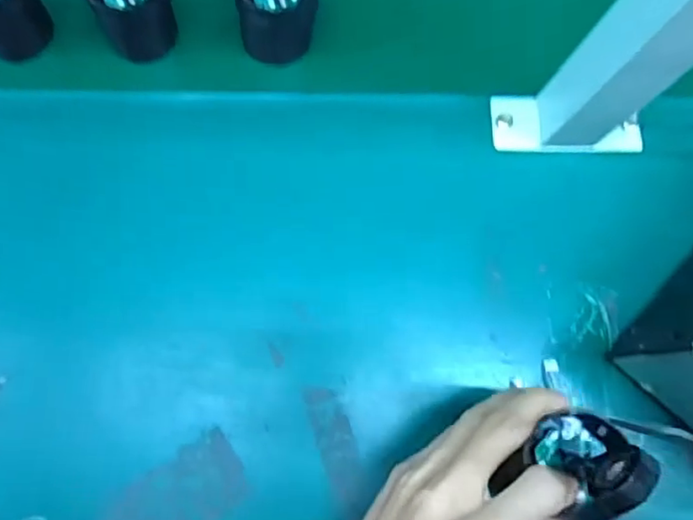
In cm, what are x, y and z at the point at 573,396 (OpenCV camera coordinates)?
(13.6, 8.4, 36.3)

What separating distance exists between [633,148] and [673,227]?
0.194ft

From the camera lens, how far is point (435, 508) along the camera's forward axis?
0.254 metres

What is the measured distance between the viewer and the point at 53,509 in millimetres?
311

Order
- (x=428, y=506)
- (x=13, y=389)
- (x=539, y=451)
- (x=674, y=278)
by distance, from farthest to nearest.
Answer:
1. (x=674, y=278)
2. (x=13, y=389)
3. (x=539, y=451)
4. (x=428, y=506)

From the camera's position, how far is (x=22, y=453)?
1.047 ft

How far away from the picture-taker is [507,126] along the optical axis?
40.1 centimetres

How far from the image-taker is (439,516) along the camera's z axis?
0.828ft

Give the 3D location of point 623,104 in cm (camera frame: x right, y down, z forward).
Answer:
(15.8, -9.1, 34.5)

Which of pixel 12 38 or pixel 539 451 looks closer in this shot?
pixel 539 451

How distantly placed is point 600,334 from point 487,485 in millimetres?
157

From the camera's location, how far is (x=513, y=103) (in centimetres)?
40.4

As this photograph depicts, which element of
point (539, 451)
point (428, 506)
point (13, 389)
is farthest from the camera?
point (13, 389)

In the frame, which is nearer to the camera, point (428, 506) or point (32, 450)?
point (428, 506)

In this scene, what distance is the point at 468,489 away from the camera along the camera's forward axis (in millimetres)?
259

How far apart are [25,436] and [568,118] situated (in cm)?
40.0

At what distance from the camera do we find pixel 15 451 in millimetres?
319

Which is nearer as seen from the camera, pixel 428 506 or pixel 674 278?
pixel 428 506

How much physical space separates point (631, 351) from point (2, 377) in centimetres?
39.9

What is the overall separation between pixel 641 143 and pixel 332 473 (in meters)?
0.305

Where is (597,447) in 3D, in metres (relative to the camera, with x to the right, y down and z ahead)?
(0.123, 0.094, 0.298)

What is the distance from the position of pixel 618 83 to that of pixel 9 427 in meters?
0.420

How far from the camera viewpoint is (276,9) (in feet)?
1.171
